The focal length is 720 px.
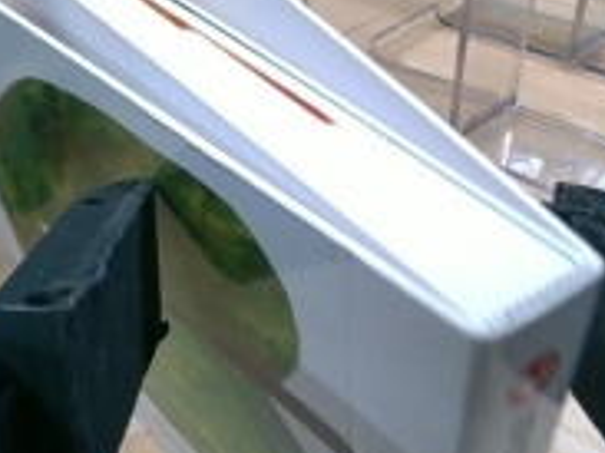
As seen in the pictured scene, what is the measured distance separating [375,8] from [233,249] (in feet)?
0.914

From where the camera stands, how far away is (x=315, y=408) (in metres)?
0.088

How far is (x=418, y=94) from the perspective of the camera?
1.086ft

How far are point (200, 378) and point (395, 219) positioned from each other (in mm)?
62

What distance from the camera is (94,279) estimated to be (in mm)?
75

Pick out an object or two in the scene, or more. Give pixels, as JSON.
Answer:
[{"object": "books", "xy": [256, 246]}]

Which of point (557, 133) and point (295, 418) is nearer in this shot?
point (295, 418)

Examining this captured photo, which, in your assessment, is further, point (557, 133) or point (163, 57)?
point (557, 133)

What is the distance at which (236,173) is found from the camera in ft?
0.260

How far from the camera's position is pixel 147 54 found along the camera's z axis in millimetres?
94

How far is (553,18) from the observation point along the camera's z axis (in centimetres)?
38.0

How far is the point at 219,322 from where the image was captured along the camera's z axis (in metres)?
0.101

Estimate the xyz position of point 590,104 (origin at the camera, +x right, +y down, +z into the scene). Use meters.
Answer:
(0.128, -0.055, 0.321)

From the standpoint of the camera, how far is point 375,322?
0.234 feet

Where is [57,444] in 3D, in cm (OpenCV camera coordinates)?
(-2.5, 2.2, 7.3)

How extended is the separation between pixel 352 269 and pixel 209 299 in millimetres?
25

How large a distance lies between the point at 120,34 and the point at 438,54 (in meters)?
0.286
